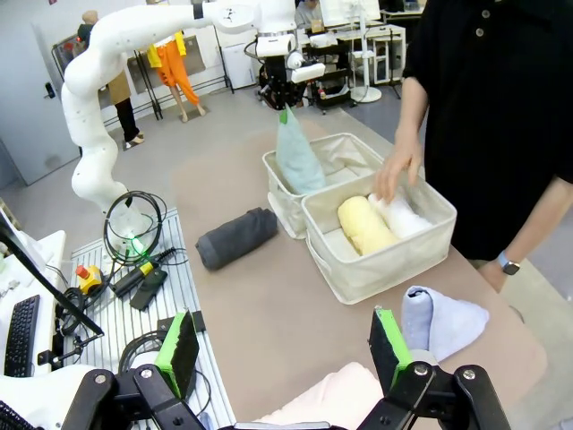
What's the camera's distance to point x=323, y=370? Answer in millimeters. It's roughly 562 mm from the lens.
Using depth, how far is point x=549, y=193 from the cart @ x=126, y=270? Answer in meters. I'd say 1.209 m.
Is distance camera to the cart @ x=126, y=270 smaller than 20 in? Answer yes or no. No
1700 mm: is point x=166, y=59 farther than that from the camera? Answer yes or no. Yes
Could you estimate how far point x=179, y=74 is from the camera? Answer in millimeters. Its depth is about 3256 mm.
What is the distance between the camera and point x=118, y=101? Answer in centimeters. It's 290.4 cm away.
